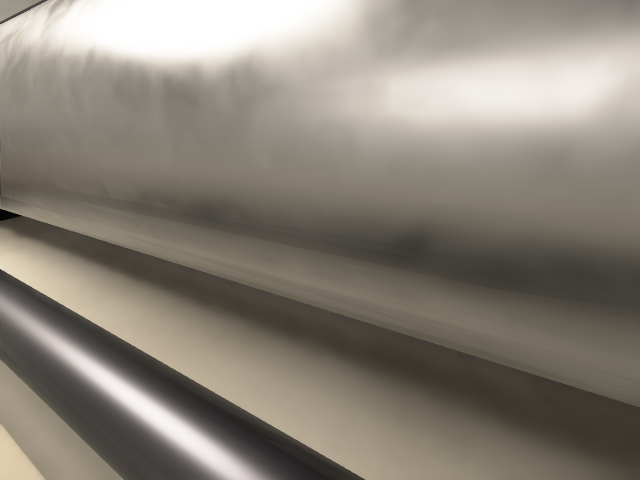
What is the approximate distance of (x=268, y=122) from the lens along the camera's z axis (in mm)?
242

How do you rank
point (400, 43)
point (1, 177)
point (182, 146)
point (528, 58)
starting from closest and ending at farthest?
point (528, 58)
point (400, 43)
point (182, 146)
point (1, 177)

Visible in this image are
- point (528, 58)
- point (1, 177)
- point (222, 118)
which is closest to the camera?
point (528, 58)

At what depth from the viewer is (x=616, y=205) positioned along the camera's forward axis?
5.97 inches

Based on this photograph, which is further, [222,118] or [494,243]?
[222,118]

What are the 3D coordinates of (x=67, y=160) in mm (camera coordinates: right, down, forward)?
(-346, -109, 434)

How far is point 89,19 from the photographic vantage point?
372 mm

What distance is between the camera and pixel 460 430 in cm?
36.4

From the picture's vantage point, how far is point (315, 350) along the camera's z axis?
0.495m

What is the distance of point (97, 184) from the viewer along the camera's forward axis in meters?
0.423

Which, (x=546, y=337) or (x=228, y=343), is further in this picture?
(x=228, y=343)

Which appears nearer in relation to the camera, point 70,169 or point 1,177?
point 70,169

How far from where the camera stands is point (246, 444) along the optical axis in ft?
0.763

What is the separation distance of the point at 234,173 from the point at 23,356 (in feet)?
1.089

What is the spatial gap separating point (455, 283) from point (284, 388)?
1.015 feet

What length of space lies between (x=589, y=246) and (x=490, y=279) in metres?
0.054

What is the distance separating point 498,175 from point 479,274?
66 millimetres

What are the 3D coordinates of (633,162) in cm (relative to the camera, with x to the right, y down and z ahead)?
(14.2, -3.5, 14.4)

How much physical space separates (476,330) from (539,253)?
0.092 m

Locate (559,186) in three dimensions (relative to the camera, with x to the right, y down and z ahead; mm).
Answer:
(121, -27, 160)

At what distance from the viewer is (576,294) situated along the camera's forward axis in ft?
0.594

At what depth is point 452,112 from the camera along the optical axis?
0.576ft

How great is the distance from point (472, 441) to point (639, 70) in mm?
369
